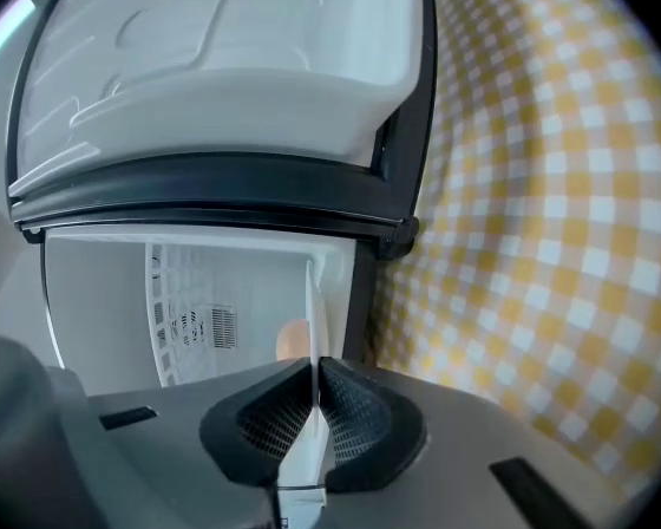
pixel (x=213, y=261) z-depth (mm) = 310
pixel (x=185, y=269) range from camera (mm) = 221
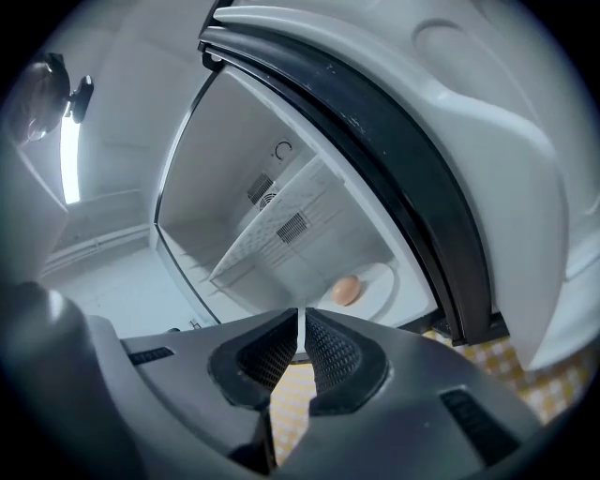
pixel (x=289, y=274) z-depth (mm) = 423
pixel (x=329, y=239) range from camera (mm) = 355
